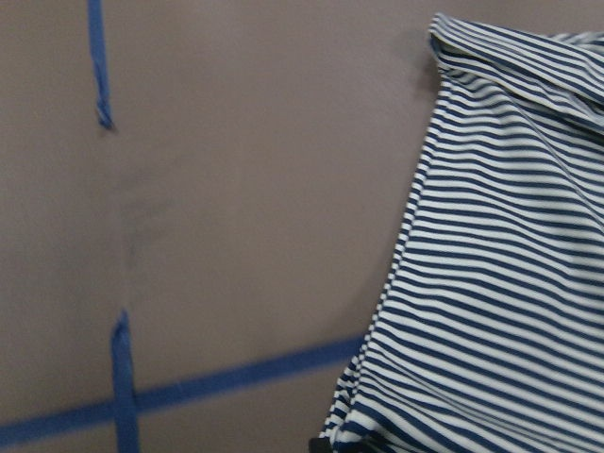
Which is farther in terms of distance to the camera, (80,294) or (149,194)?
(149,194)

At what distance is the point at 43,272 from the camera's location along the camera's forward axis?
22.5 centimetres

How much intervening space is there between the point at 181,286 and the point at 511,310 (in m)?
0.167

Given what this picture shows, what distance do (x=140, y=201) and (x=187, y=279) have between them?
5.3 cm

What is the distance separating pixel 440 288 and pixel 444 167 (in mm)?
72

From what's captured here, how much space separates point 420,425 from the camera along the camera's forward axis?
0.606ft

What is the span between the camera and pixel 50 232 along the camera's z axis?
233 millimetres

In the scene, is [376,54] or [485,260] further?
[376,54]

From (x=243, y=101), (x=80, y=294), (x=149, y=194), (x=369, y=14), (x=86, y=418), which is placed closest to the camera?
(x=86, y=418)

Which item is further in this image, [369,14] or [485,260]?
[369,14]

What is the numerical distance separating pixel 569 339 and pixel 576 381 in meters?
0.020

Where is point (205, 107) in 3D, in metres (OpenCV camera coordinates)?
(-0.058, -0.073, 0.262)

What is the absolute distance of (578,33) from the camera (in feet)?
0.955

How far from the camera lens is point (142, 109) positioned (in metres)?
0.262

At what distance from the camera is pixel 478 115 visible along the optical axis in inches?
10.45

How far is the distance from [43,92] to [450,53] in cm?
25.3

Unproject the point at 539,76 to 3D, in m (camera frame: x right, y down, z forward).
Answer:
(0.147, -0.095, 0.272)

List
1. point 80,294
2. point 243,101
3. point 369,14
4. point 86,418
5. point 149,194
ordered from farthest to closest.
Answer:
point 369,14 → point 243,101 → point 149,194 → point 80,294 → point 86,418

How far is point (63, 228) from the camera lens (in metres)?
0.234

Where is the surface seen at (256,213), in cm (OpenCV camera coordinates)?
(-2.5, -0.8, 23.7)

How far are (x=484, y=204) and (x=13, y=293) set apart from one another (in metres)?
0.254

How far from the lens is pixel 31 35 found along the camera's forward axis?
28.4 cm

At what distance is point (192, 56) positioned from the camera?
0.907 feet
